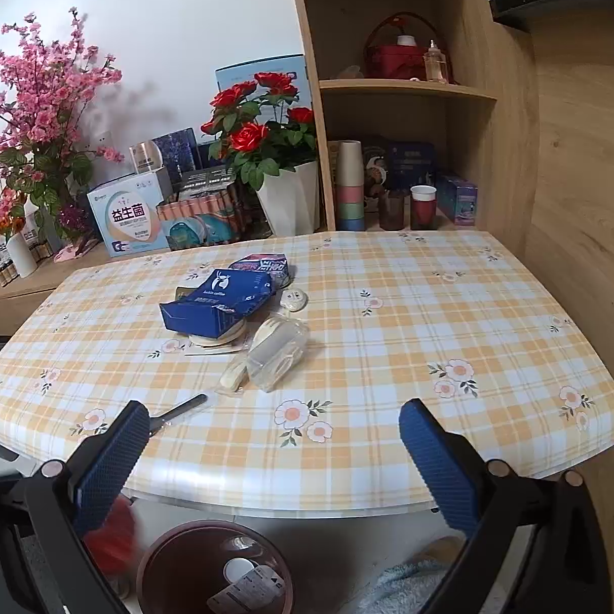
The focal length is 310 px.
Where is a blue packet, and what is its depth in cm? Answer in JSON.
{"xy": [231, 295], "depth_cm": 49.9}
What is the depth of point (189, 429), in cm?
33.5
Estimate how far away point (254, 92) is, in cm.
64.8
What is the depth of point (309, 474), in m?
0.275
